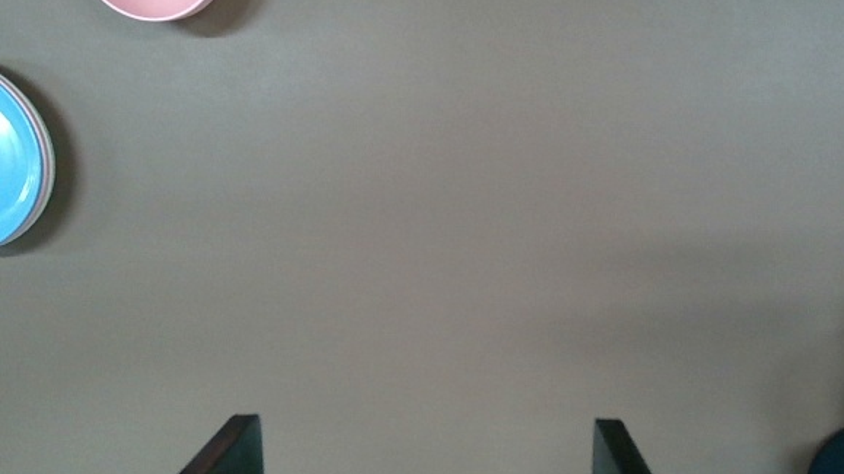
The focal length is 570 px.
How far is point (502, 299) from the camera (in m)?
0.61
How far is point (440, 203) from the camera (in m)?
0.59
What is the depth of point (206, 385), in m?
0.63
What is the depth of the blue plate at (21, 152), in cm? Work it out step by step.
Physical span ≈ 12.7 cm
Edges: (21, 104), (21, 232)
Span in the image = 232 − 104 = 128 px
Depth = focal length × physical span ÷ span in the image = 570 × 12.7 ÷ 128 = 56.6 cm
